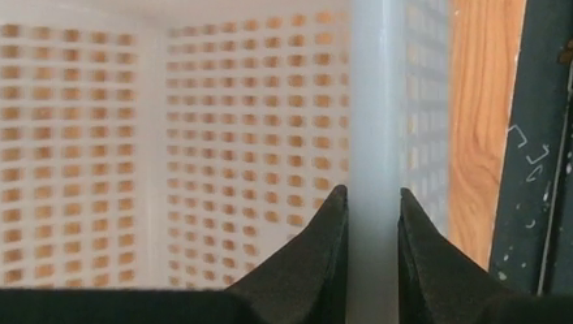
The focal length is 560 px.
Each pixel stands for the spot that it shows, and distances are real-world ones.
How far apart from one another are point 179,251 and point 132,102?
0.087 meters

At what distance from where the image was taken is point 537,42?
12.05 inches

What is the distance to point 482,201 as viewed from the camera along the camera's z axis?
1.037 feet

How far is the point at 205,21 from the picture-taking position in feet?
0.995

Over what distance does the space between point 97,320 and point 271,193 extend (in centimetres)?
26.4

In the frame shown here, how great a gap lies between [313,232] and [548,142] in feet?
0.818

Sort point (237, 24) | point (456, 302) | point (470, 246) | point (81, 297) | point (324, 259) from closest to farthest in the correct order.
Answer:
point (81, 297) < point (456, 302) < point (324, 259) < point (237, 24) < point (470, 246)

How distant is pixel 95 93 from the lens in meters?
0.303

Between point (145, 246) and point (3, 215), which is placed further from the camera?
point (145, 246)

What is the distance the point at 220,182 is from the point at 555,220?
19.2 centimetres

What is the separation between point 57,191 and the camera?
0.288 metres

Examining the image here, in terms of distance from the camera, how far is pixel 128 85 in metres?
0.318

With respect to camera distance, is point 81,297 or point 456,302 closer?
point 81,297

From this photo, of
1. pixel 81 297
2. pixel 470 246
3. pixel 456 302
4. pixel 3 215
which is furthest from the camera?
pixel 470 246

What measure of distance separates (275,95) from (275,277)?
0.212 meters

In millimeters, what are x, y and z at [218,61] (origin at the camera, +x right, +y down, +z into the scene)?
(-35, -54, 307)

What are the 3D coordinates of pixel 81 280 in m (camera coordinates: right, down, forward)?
(-0.100, 0.058, 0.302)

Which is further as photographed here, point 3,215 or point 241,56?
point 241,56

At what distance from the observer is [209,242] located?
323mm

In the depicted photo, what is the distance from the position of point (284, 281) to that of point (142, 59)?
0.258 m

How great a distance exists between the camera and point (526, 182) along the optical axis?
1.026ft

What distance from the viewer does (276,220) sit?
30.3 cm

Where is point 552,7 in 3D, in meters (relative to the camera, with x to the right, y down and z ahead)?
(0.154, -0.089, 0.301)
